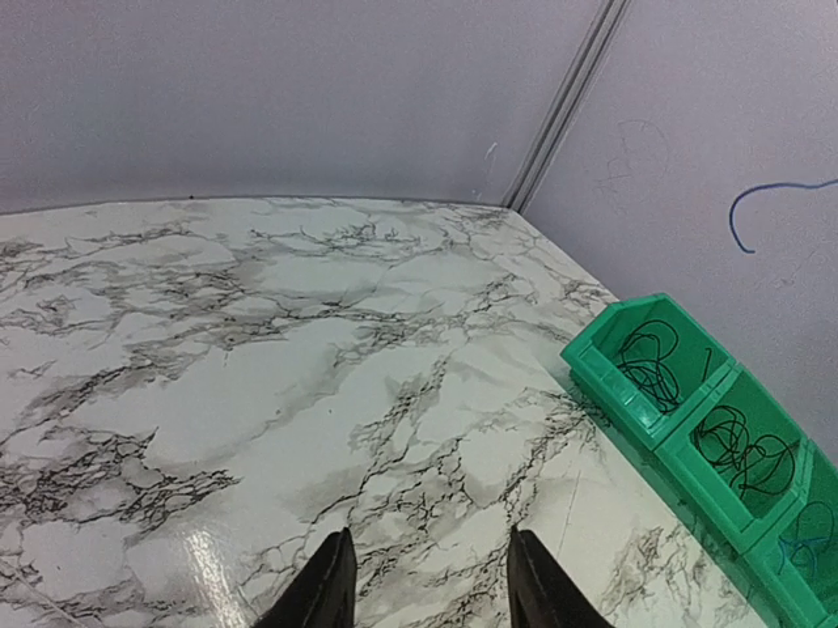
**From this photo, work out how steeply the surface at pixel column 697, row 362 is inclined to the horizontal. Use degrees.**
85

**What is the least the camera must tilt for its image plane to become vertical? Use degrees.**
34

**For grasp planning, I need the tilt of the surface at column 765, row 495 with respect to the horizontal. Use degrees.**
89

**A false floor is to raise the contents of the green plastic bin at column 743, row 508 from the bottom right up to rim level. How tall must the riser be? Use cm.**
7.6

